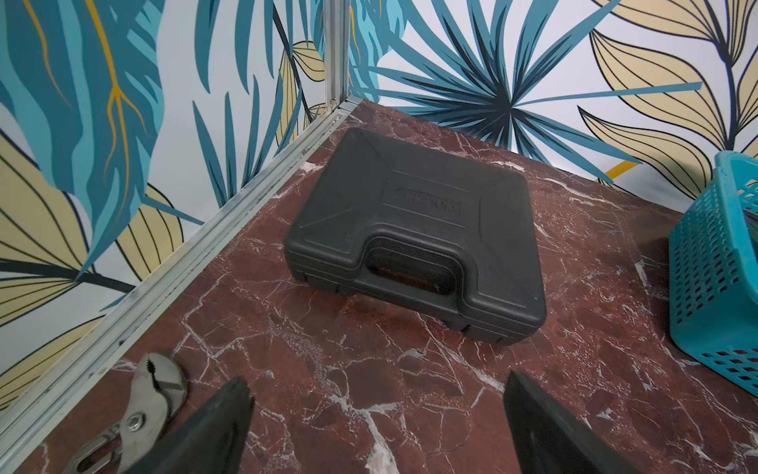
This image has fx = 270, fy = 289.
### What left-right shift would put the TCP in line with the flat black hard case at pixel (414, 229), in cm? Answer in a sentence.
Laterally, the flat black hard case at pixel (414, 229) lies away from the gripper tips by 3.3 centimetres right.

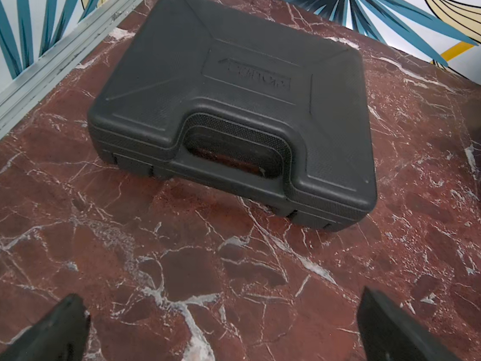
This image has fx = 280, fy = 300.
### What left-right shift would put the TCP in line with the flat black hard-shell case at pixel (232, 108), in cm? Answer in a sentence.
Laterally, the flat black hard-shell case at pixel (232, 108) lies away from the gripper tips by 0.7 centimetres right.

